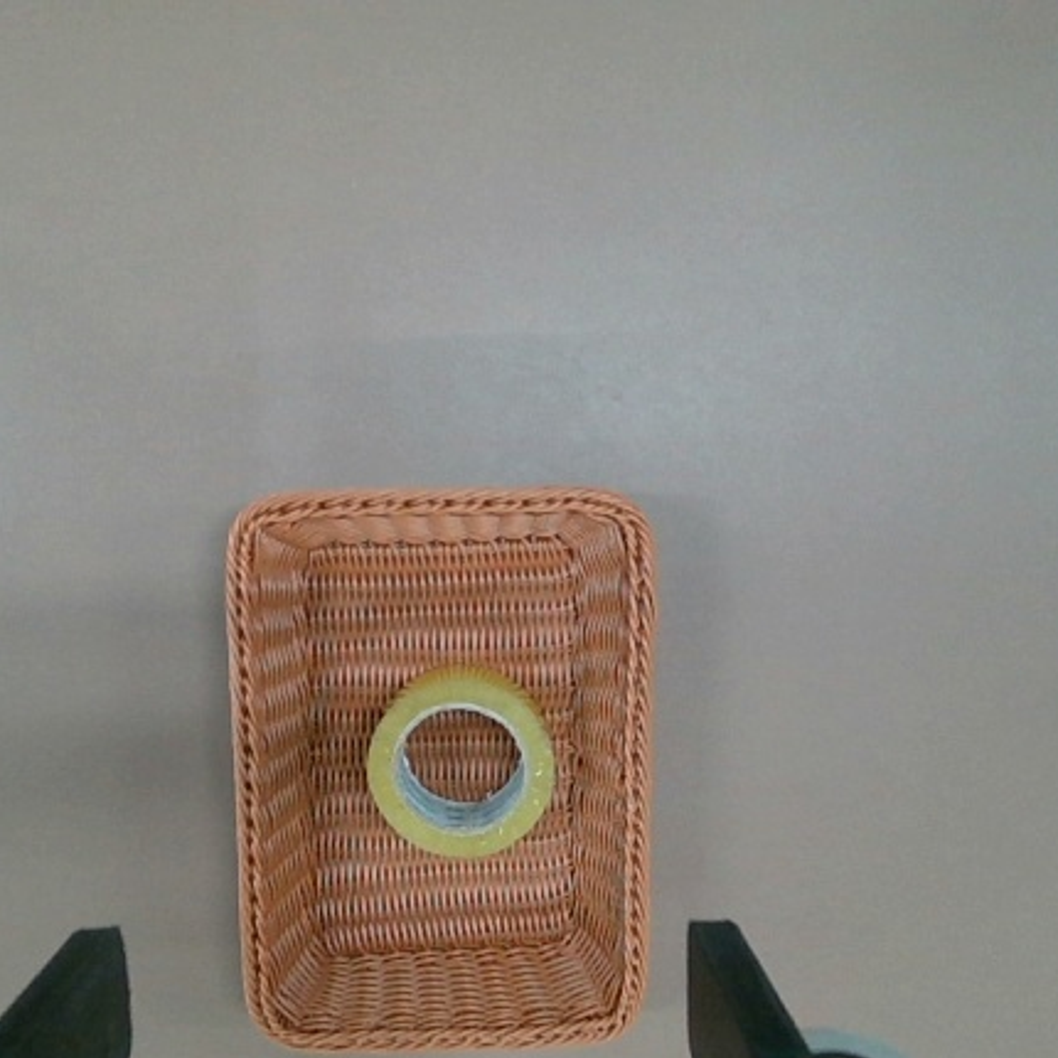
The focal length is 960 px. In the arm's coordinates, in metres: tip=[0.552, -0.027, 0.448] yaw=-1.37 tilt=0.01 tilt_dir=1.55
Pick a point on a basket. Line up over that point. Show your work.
Basket: pixel (274, 788)
Where the gripper would land: (455, 609)
Error right in the image ≈ -0.112 m
Error up in the image ≈ -0.105 m
Image right, in the arm's axes = (cos(yaw), sin(yaw)) = (cos(-1.37), sin(-1.37)) = (0.199, -0.980)
Image up, in the arm's axes = (-sin(yaw), cos(yaw)) = (0.980, 0.199)
Move = error right × image right + error up × image up = -0.112 × (0.199, -0.980) + (-0.105) × (0.980, 0.199) = (-0.125, 0.089) m
Goal = tip + move = (0.552, -0.027) + (-0.125, 0.089) = (0.427, 0.062) m
Distance to move = √((-0.125)² + 0.089²) = 0.153 m
Lined up before moving (within 0.02 m)? 0.153 ≥ 0.02, so no
